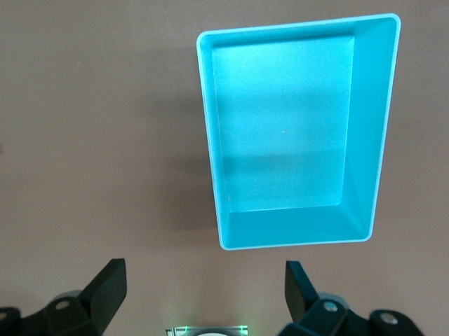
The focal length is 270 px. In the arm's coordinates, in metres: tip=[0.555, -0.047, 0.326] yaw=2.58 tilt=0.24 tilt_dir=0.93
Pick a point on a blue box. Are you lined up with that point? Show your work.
Blue box: pixel (297, 94)
Spot straight below the gripper: (221, 138)
Error right in the picture ≈ 0.125 m
Error up in the picture ≈ 0.074 m
Picture right, in the arm's axes = (cos(yaw), sin(yaw)) = (cos(2.58), sin(2.58)) = (-0.846, 0.533)
Picture up, in the arm's axes = (-sin(yaw), cos(yaw)) = (-0.533, -0.846)
Move = error right × picture right + error up × picture up = 0.125 × (-0.846, 0.533) + 0.074 × (-0.533, -0.846) = (-0.145, 0.004) m
Goal = tip + move = (0.555, -0.047) + (-0.145, 0.004) = (0.410, -0.043) m
Distance to move = √((-0.145)² + 0.004²) = 0.145 m
Lined up (within 0.02 m)? 0.145 ≥ 0.02, so no
